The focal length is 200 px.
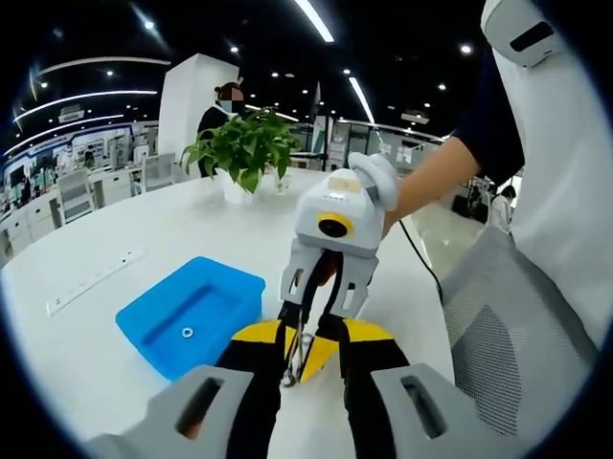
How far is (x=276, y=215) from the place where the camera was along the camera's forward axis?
0.611 metres

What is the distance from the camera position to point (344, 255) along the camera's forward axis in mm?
185

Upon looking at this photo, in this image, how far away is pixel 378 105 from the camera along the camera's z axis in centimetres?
444.4

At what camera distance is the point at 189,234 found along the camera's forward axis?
1.415 ft

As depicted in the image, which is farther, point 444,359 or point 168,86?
point 168,86

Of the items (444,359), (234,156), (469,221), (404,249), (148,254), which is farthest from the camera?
(469,221)

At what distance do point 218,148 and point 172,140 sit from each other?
299.9 centimetres

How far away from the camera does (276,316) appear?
253mm

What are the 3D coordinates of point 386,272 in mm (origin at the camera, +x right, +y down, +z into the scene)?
(151, 84, 378)

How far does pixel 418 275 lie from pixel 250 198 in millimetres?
592

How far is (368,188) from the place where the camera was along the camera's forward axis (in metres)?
0.151

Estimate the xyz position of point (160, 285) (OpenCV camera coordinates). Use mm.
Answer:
(-192, 71, 199)

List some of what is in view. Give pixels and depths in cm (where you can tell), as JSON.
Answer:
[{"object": "mesh chair", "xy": [508, 335]}, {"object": "potted plant", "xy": [244, 154], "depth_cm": 55.1}]

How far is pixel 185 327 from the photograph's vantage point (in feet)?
0.656

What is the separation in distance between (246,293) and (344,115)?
19.360 ft

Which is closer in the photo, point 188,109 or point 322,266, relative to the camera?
point 322,266

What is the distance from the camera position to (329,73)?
3226mm

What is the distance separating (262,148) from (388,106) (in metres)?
5.354
